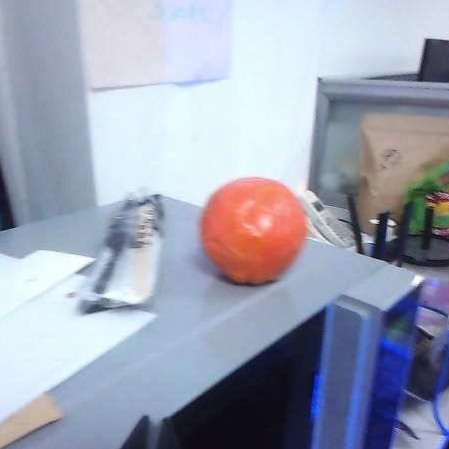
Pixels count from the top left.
Looking at the image, is the plastic-wrapped packet located at (123, 275) situated on the gripper's left or right?
Answer: Left.
How far must the end effector move forward until its tips are level with the plastic-wrapped packet located at (123, 275)?
Answer: 20.2 cm.
